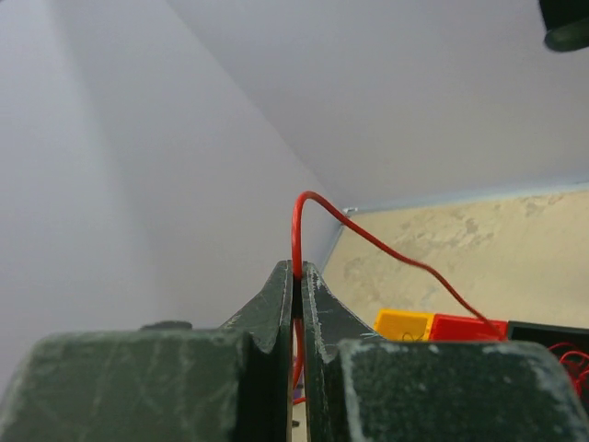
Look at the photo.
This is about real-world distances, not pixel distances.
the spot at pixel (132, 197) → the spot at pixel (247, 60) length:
43.5 cm
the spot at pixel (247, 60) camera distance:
89.7 cm
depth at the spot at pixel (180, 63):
87.2 cm
